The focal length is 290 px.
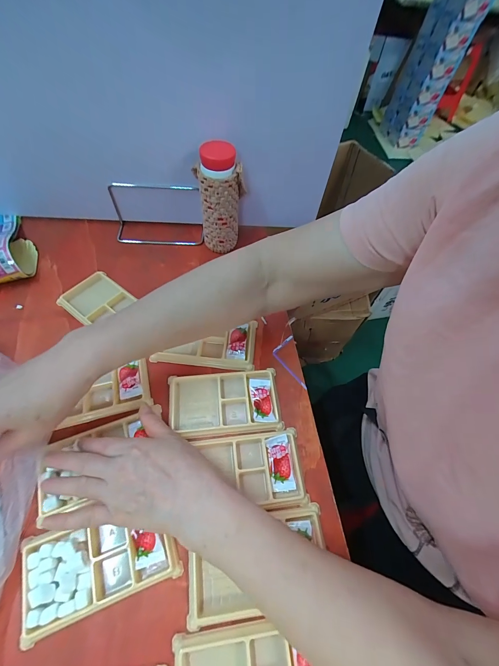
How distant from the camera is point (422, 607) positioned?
0.21 meters

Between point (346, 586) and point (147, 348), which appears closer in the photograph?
point (346, 586)

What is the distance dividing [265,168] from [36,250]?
430 millimetres

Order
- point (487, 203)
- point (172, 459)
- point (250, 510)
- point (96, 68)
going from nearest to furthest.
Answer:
point (487, 203), point (250, 510), point (172, 459), point (96, 68)

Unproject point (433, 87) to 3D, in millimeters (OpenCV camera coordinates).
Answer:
(1242, -1654, 1938)

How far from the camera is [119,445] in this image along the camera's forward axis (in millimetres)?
289

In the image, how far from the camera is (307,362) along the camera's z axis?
1156 millimetres

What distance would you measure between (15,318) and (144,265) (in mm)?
194

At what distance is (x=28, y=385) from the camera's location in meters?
0.24

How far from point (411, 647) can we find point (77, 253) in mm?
585

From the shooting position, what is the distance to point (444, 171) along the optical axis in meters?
0.19

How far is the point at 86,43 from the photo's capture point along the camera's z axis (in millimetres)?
326

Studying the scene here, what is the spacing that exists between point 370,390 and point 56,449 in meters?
0.47

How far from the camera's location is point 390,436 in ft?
0.97

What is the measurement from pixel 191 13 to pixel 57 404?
0.33 m

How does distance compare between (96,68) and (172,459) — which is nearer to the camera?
(172,459)

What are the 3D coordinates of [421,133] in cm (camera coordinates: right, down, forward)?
(131.5, -152.6, 219.5)

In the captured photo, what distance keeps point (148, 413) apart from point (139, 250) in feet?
0.92

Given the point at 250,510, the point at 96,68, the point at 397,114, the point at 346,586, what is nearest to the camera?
the point at 346,586

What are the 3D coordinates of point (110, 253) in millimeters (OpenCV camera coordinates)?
(-227, -130, 470)

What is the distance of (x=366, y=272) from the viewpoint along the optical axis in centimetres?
25.5

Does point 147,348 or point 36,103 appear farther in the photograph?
point 36,103

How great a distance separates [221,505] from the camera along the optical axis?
0.25 metres
